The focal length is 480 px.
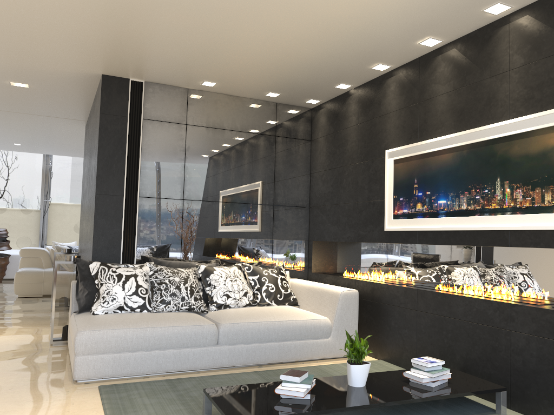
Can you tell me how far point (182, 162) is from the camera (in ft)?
18.2

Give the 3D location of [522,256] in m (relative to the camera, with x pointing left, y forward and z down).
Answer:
(-1.94, 3.79, 0.39)

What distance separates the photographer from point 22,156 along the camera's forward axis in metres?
11.4

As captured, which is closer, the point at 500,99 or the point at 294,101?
the point at 500,99

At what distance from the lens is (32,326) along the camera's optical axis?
19.5 ft

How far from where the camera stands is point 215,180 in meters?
5.69

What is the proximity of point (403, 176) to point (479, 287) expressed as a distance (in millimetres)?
1227

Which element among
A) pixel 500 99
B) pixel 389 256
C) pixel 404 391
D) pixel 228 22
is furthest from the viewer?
pixel 389 256

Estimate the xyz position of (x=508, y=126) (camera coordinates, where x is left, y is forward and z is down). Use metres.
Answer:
(-1.70, 3.52, -0.59)

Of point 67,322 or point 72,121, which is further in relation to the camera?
point 72,121

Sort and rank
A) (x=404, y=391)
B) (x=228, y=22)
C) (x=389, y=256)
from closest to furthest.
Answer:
(x=404, y=391), (x=228, y=22), (x=389, y=256)

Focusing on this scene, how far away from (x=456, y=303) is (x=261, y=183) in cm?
284

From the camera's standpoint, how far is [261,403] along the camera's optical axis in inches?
112

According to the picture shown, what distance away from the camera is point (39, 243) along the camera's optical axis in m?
12.1

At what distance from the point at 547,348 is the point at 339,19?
9.17 feet

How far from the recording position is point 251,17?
376 centimetres

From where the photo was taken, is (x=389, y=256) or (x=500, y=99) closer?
(x=500, y=99)

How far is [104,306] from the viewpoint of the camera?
4269 mm

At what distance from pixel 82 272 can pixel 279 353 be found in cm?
203

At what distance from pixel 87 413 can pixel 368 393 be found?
1.83 m

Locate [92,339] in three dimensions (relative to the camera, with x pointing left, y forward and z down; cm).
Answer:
(144, 374, 103)

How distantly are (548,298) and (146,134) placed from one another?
419 cm

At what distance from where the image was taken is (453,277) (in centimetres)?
424
